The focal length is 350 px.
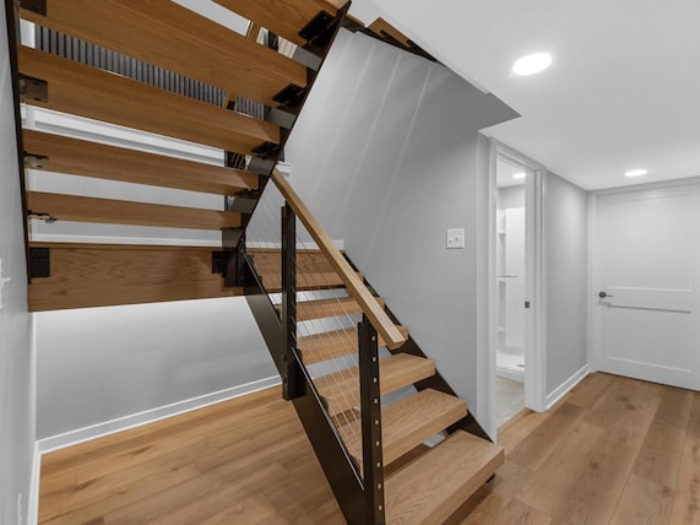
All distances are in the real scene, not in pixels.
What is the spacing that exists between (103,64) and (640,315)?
18.5ft

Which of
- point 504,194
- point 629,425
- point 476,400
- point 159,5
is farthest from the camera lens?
point 504,194

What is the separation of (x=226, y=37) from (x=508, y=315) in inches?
162

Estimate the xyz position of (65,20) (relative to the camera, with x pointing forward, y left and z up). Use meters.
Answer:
(1.10, 0.87, 0.74)

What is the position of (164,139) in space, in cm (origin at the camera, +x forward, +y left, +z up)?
(329, 171, 114)

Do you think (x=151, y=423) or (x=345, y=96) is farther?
(x=345, y=96)

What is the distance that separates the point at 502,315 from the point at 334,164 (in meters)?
2.82

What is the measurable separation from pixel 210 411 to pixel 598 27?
3.58m

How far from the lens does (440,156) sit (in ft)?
8.09

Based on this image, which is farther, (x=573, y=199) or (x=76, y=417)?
(x=573, y=199)

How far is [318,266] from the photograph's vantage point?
3141 millimetres

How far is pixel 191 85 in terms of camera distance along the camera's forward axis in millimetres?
3536

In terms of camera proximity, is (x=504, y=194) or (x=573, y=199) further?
(x=504, y=194)

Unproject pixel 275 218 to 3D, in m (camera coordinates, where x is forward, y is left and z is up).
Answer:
(3.96, 0.84, 0.49)

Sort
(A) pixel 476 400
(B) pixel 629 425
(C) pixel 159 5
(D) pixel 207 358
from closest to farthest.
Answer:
1. (C) pixel 159 5
2. (A) pixel 476 400
3. (B) pixel 629 425
4. (D) pixel 207 358

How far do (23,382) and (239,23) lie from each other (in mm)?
3273

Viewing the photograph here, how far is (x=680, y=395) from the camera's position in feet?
10.4

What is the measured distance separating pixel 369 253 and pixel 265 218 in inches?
57.8

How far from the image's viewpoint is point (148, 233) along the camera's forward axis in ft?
10.1

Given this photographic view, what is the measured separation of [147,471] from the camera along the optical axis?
7.29 ft

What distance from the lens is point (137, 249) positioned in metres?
2.10

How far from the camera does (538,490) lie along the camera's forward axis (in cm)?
192

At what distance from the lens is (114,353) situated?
282 centimetres
